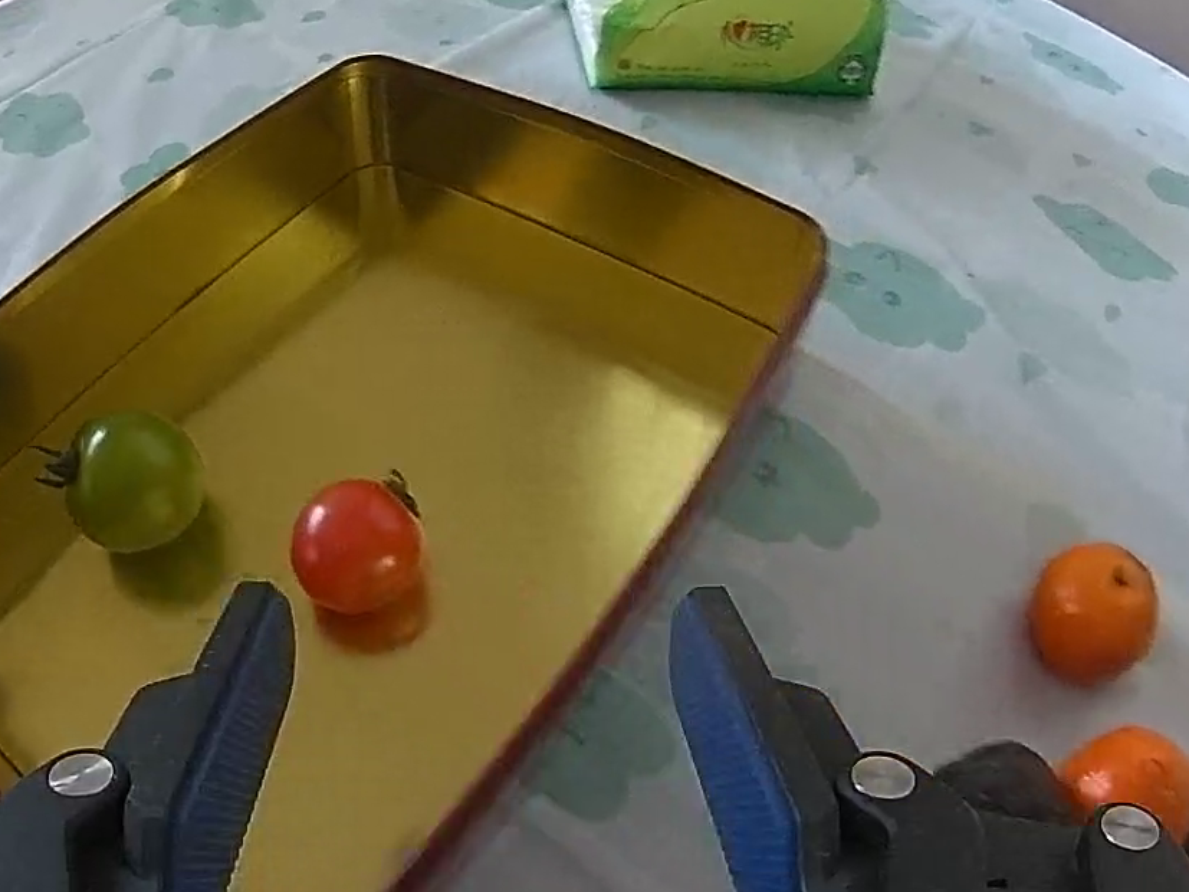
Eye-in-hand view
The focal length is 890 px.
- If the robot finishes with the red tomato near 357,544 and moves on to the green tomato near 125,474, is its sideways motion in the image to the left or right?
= left
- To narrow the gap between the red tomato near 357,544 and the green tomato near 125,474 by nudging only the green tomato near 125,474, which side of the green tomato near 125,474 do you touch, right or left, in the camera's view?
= left
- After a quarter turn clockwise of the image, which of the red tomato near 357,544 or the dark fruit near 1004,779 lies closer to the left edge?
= the dark fruit
